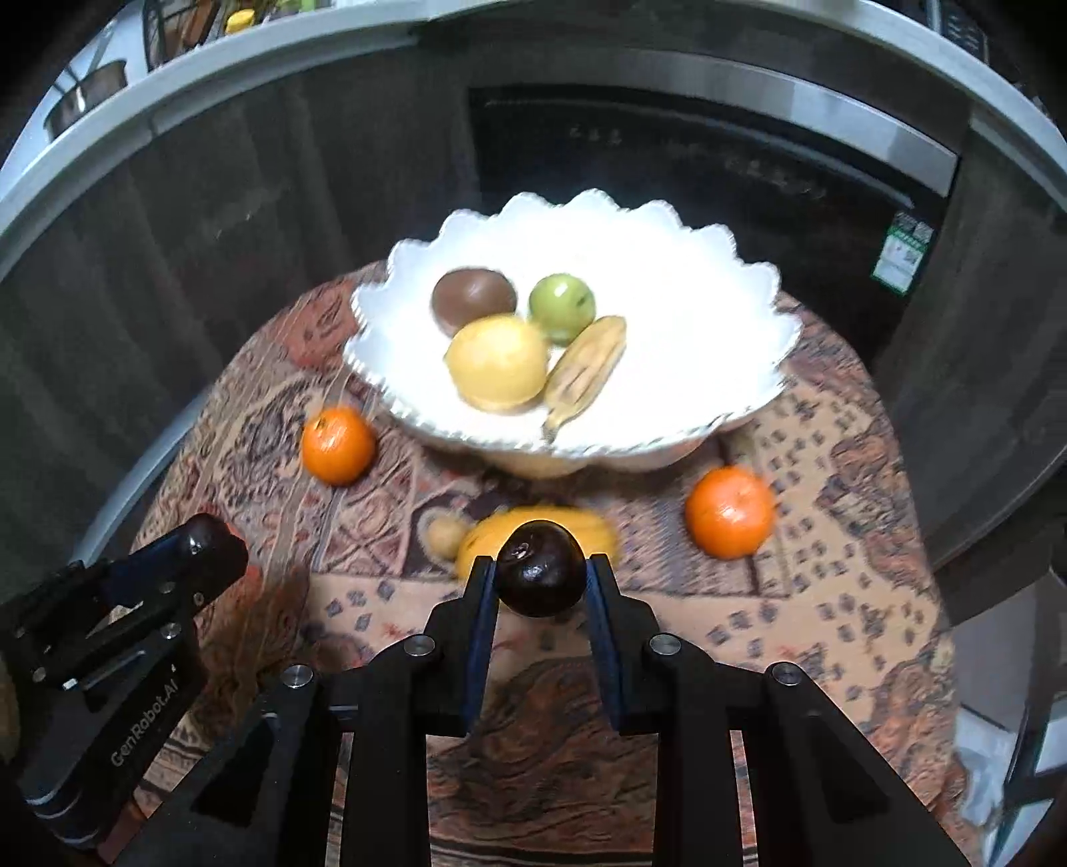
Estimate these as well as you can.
Which side edge, right or left, would the white scalloped bowl located at [701, 294] leave the frame through if it took the longest horizontal path out?
Left
Sweeping sideways from the photo's centre, which direction gets you to the white scalloped bowl located at [701, 294] before you hit the edge, left or right?
Right
